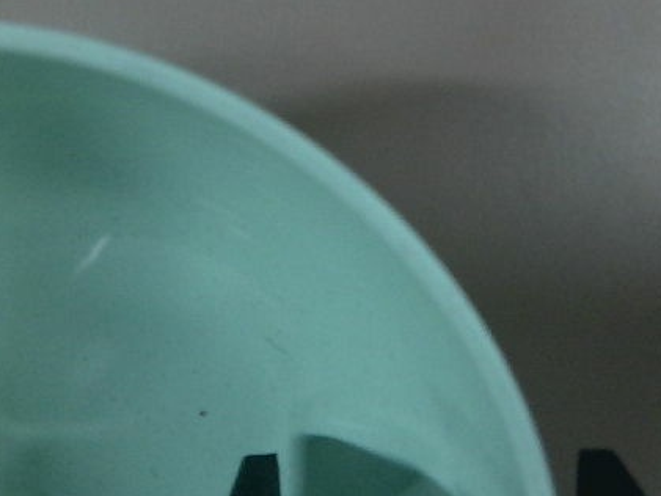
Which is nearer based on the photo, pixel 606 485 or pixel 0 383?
pixel 606 485

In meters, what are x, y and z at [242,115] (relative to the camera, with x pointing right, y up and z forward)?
(-0.018, 0.027, 0.150)

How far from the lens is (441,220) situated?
155mm

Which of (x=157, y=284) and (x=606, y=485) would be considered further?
(x=157, y=284)

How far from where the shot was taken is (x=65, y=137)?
0.137m

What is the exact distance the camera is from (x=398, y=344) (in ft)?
0.478

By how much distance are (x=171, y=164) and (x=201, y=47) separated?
1.11 inches

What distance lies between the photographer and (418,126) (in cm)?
15.2

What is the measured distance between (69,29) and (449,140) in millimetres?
84

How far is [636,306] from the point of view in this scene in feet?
0.506

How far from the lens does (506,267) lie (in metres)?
0.156

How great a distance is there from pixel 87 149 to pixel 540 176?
91mm

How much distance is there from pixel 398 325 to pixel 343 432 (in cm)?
2.7

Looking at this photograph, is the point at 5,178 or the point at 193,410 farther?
the point at 193,410

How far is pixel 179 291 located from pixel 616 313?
94 millimetres

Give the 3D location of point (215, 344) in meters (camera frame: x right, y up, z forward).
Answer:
(-0.025, -0.021, 0.160)

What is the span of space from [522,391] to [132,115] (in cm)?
9.9

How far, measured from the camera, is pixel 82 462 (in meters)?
0.168

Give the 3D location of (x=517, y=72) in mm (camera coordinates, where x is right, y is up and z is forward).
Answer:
(39, 36, 148)

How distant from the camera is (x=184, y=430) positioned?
16.4 centimetres

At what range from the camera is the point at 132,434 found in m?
0.165
